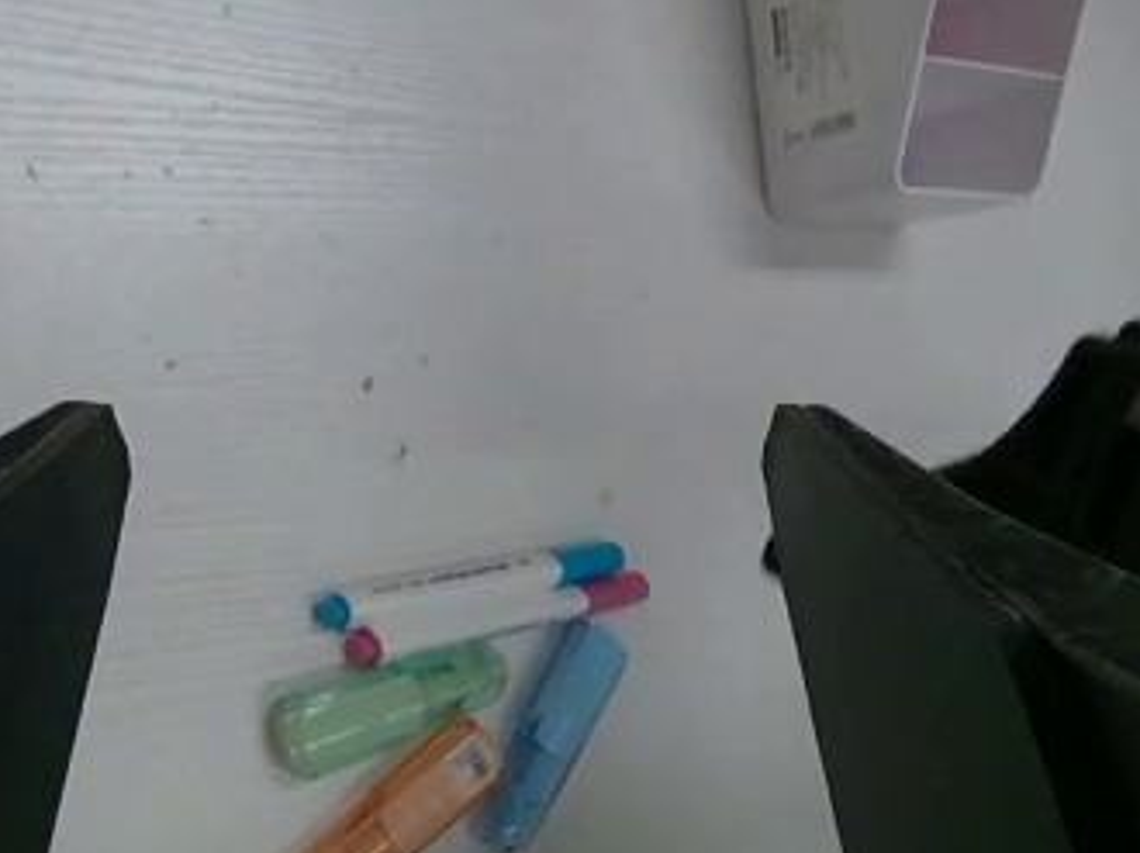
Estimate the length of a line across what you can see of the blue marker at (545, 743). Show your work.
Real span: about 8.2 cm
Endpoints: (491, 847), (603, 633)
Apparent span = sqrt((603 - 491)^2 + (847 - 633)^2) = 242 px
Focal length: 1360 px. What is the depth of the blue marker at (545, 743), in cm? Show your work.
Depth = focal length * real span / apparent span = 1360 * 8.2 / 242 = 46.1 cm
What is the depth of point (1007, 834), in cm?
8.3
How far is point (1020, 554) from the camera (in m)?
0.10
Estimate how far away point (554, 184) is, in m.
0.52
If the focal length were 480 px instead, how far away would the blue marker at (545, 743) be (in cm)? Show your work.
Depth = focal length * real span / apparent span = 480 * 8.2 / 242 = 16.3 cm
